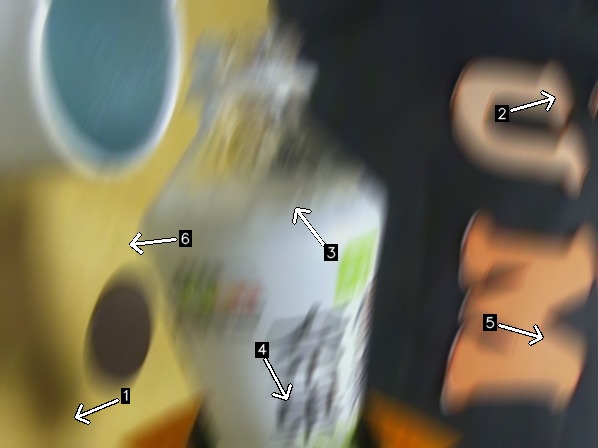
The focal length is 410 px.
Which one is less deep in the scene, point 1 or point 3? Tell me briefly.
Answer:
Point 3, by the look of it.
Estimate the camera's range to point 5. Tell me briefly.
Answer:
23.7 inches, roughly.
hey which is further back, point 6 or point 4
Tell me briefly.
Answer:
Point 6 is the farther one.
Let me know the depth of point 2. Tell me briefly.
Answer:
Approximately 28.5 inches.
